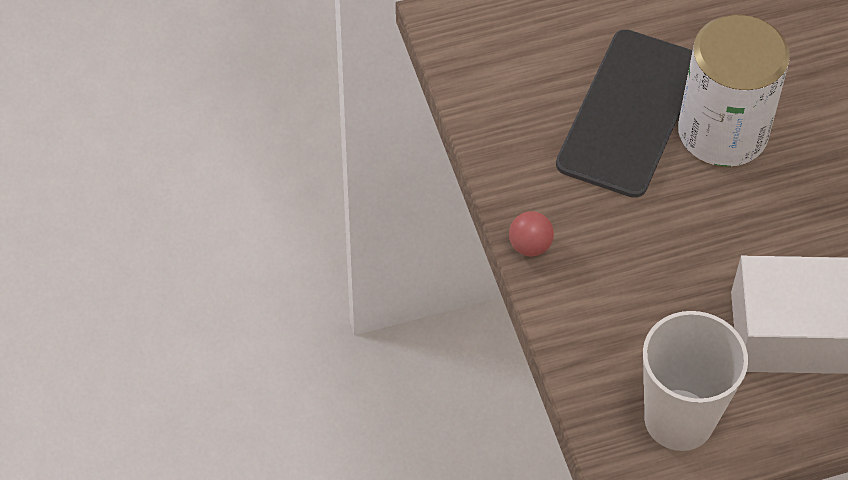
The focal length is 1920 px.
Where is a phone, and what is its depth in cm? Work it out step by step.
Position in the image: (627, 114)
Opposite edges: (586, 94), (671, 131)
Size in pixels = √((671 - 586)² + (131 - 94)²) = 93 px
Real size ≈ 7.7 cm
Depth = focal length · real size / size in pixels = 1920 · 7.7 / 93 = 159.0 cm
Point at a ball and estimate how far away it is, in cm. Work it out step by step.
Position in the image: (531, 233)
Opposite edges: (509, 233), (553, 233)
Size in pixels = 553 - 509 = 44 px
Real size ≈ 3.4 cm
Depth = focal length · real size / size in pixels = 1920 · 3.4 / 44 = 148.4 cm
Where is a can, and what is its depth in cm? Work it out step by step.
Position in the image: (732, 90)
Opposite edges: (719, 165), (748, 16)
Size in pixels = √((748 - 719)² + (165 - 16)²) = 152 px
Real size ≈ 12.5 cm
Depth = focal length · real size / size in pixels = 1920 · 12.5 / 152 = 157.9 cm
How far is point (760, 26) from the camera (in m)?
1.495
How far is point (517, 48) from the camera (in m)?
1.621
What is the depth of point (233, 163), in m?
2.564
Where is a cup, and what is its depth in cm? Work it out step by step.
Position in the image: (691, 371)
Opposite edges: (644, 381), (742, 381)
Size in pixels = 742 - 644 = 98 px
Real size ≈ 6.8 cm
Depth = focal length · real size / size in pixels = 1920 · 6.8 / 98 = 133.2 cm
